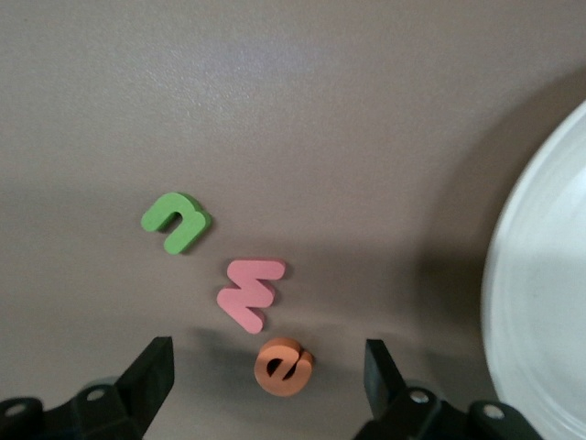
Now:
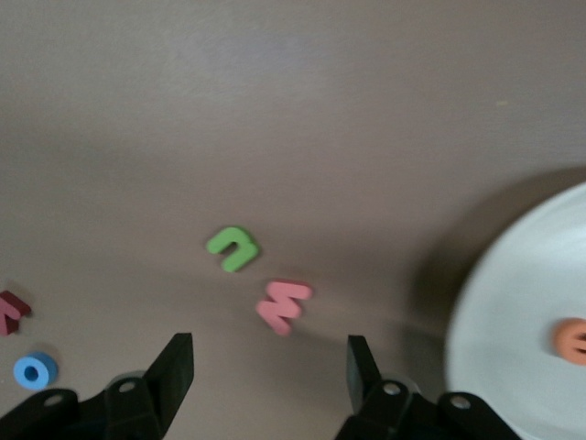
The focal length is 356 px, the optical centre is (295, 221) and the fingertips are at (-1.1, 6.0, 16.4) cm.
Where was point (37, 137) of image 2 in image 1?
out of view
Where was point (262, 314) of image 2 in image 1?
[225, 307]
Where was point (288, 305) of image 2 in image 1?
[257, 291]
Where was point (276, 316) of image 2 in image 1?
[243, 308]
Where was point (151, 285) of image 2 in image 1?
[79, 285]
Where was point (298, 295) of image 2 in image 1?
[269, 275]
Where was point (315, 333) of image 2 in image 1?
[298, 325]
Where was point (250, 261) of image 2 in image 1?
[200, 237]
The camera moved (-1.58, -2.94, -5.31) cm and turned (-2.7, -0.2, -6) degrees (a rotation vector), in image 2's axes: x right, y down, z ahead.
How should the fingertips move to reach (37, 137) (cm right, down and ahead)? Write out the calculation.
Same point in image 1: out of view, so can't triangulate
Estimated depth: about 21.7 cm
Right of the camera: about -15.9 cm
Down from the camera: about -5.2 cm
Offset = (right, down, depth) - fingertips = (-15.9, -5.2, 21.7) - (-1.1, 6.0, 16.4) = (-14.8, -11.2, 5.3) cm
Is that point where the fingertips would close? no
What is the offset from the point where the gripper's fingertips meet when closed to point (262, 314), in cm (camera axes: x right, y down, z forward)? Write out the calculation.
Same point in image 1: (225, 307)
Lens distortion: small
Without the rotation = (225, 307) rotated by (2.7, 0.2, 6) degrees = (219, 282)
Disparity in x = 219 - 262 = -43 px
Pixels from centre = 219 - 295 = -76 px
Depth = (focal length * move right - pixels from centre * move ahead) / disparity = (356 * (-1.58) - (-76) * (-5.31)) / (-43) = (-562.48 - 403.56) / (-43) = -966.04 / (-43) = 22.5 cm
Right of the camera = (x - centre x) * depth / focal length = (262 - 295) * 22.5 / 356 = -2.1 cm
Down from the camera = (y - centre y) * depth / focal length = (314 - 221) * 22.5 / 356 = 5.9 cm
Offset = (right, down, depth) - fingertips = (-2.1, 5.9, 22.5) - (-1.1, 6.0, 16.4) = (-1.0, -0.1, 6.1) cm
Is that point where the fingertips would close? no
